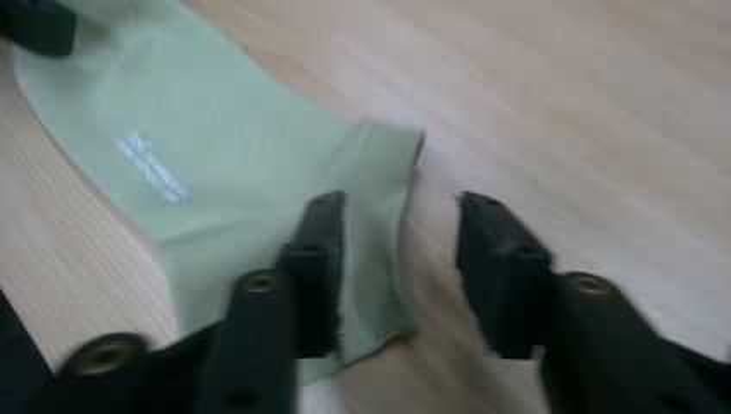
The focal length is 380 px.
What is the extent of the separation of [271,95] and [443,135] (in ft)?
0.229

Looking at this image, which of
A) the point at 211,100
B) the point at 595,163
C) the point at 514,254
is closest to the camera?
the point at 514,254

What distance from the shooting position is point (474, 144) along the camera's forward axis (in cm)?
13.6

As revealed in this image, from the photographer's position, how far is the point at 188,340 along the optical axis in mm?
66

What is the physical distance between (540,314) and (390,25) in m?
0.132

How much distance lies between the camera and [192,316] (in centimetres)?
9.8

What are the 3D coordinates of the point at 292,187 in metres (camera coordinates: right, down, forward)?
(-0.026, -0.007, 0.133)

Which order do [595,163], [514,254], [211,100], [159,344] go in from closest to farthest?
1. [514,254]
2. [159,344]
3. [595,163]
4. [211,100]

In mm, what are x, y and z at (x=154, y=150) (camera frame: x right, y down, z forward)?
(-80, -21, 142)

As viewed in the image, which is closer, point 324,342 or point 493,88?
point 324,342

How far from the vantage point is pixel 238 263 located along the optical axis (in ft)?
0.324

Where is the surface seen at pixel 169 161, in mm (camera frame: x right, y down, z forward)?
(-73, -17, 140)

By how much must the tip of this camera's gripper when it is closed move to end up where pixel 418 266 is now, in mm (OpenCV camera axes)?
(8, 13, 9)

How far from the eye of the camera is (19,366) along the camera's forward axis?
12.3 cm

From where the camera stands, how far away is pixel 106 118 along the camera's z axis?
0.150 meters

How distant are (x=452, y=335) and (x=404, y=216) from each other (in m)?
0.041

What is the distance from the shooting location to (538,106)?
0.456ft

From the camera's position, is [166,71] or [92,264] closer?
[92,264]

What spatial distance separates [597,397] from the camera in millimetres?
50

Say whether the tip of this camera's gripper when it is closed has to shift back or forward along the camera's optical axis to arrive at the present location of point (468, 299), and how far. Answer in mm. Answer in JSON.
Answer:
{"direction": "back", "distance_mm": 17}

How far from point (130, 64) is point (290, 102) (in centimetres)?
7.7

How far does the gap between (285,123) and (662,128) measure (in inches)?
5.38

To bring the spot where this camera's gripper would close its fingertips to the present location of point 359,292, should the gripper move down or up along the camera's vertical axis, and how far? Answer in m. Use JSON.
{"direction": "down", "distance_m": 0.018}

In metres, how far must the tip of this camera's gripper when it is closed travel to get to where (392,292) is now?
0.020

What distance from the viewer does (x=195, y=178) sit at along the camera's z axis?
0.137 metres

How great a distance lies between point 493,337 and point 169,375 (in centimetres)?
6.1

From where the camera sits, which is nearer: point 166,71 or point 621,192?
point 621,192
